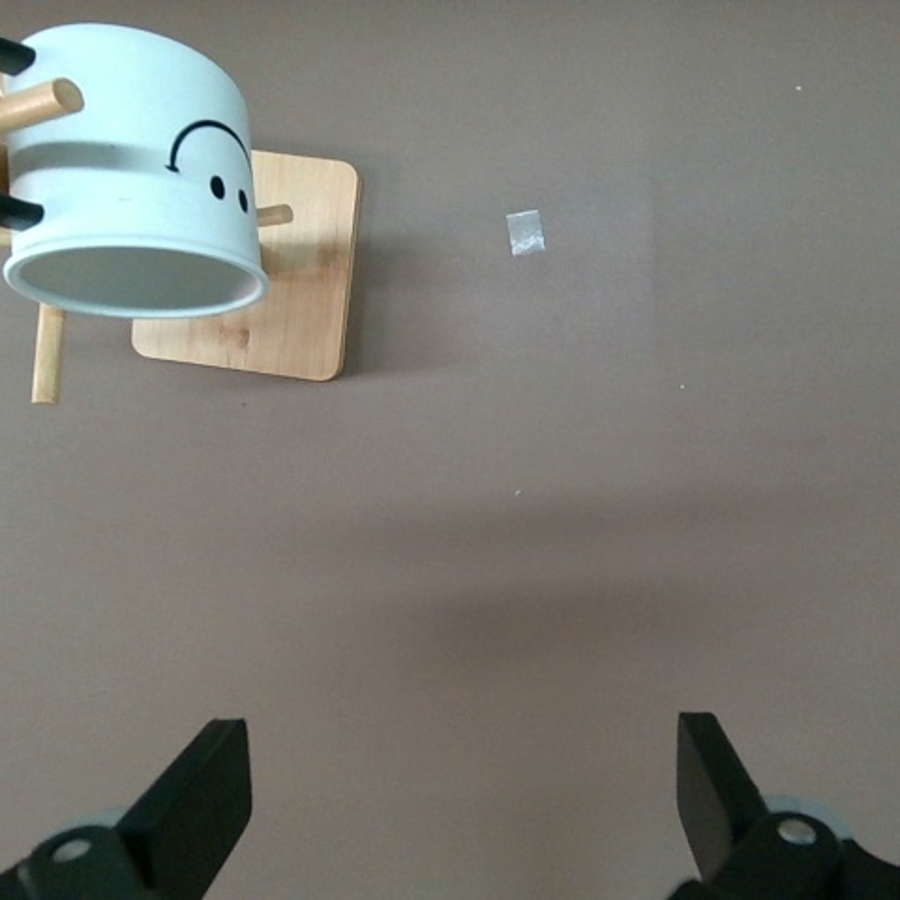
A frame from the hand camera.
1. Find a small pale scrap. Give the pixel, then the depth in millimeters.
(524, 233), 534 mm
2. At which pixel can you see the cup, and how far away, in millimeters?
(135, 179), 258 mm
